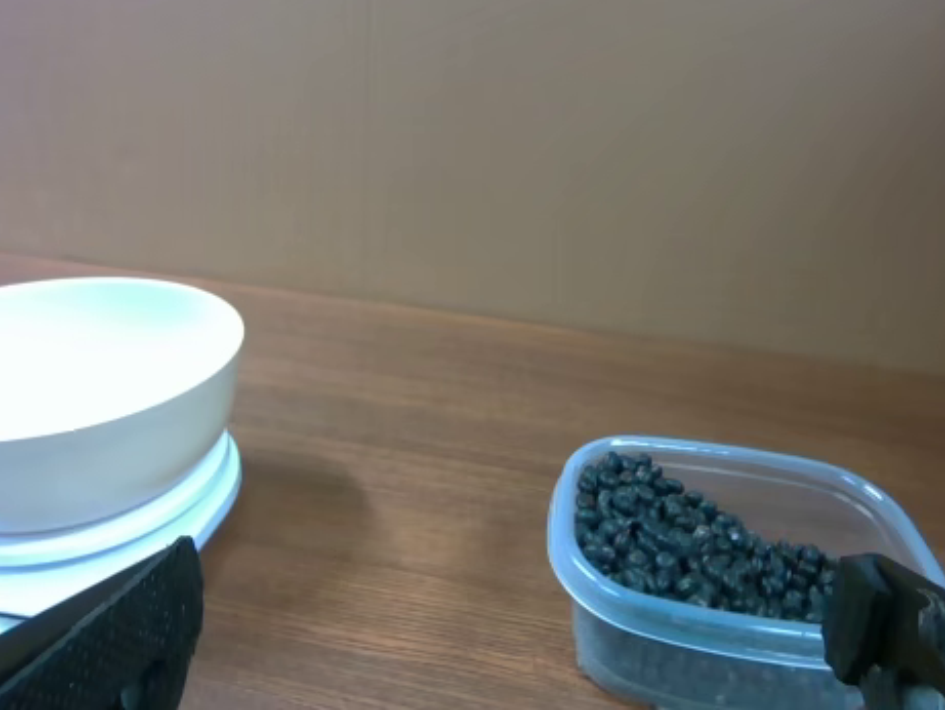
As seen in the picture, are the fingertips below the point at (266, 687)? no
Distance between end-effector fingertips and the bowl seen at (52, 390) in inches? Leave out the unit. 14.8
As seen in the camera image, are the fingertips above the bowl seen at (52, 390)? no
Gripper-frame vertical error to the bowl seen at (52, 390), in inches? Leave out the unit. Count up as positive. -4.2
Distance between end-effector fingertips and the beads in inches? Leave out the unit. 8.4
